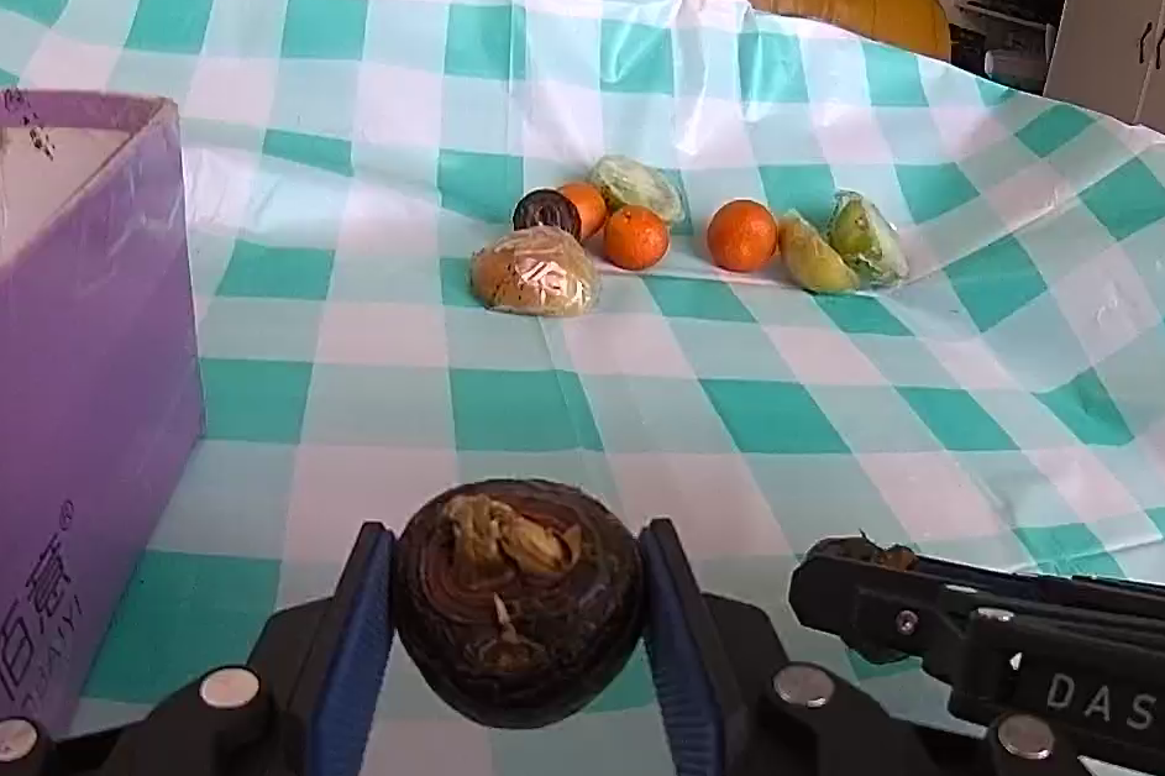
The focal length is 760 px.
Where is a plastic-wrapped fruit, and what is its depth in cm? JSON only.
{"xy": [526, 272], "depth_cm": 36.8}
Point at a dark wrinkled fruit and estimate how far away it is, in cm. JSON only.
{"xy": [513, 578], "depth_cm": 10.5}
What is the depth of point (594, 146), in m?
0.515
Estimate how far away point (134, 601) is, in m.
0.195
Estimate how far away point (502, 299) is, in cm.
37.4
